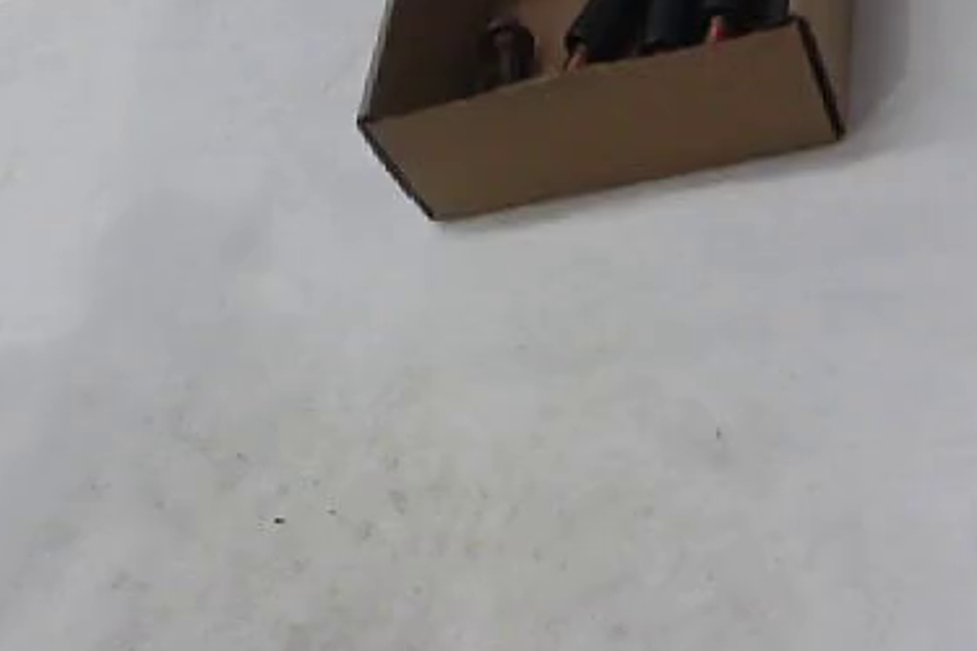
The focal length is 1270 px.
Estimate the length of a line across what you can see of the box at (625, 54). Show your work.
Real size ≈ 15.6 cm
Edge pixels: (376, 54), (848, 54)
Size in pixels = 848 - 376 = 472 px
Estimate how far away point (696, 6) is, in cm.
43.7
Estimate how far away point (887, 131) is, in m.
0.382
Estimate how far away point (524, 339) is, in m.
0.397
